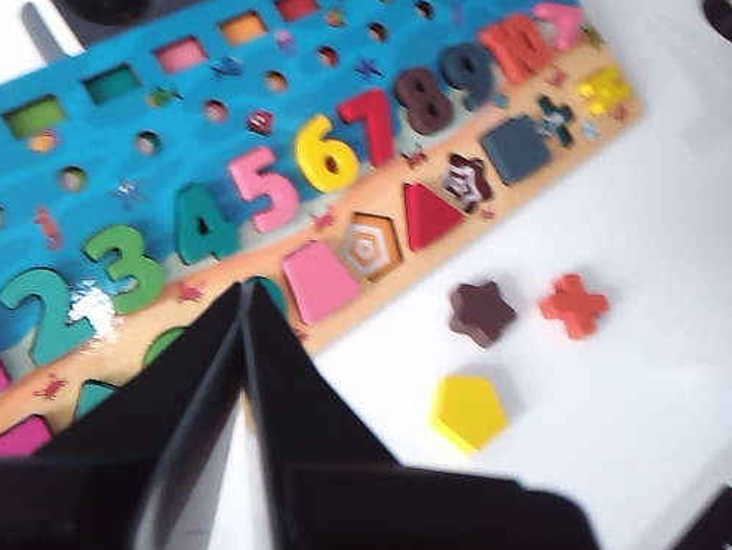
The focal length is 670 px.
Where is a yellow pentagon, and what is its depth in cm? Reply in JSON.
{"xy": [468, 415], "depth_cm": 32.1}
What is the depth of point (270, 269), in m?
0.329
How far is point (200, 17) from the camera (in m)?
0.347
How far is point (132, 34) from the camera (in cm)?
33.1
